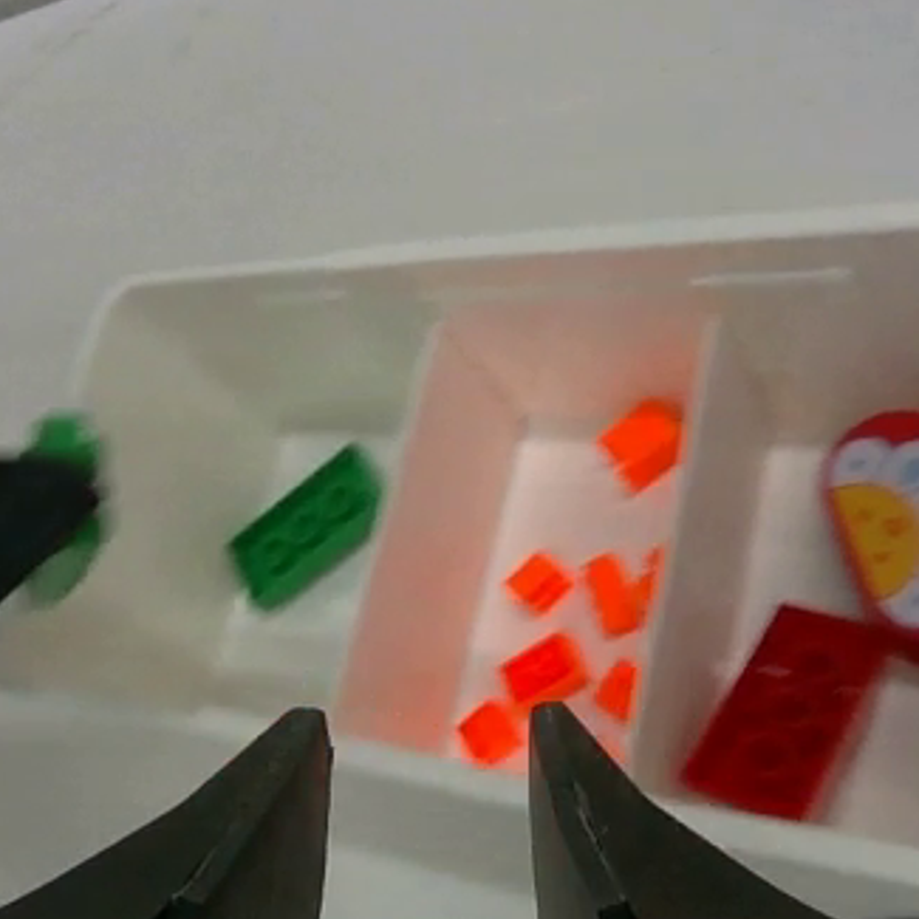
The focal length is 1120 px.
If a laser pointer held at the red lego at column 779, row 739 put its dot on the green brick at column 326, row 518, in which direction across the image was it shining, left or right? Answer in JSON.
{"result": "left"}
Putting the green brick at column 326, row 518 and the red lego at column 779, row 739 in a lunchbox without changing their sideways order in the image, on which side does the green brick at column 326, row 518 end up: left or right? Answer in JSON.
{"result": "left"}
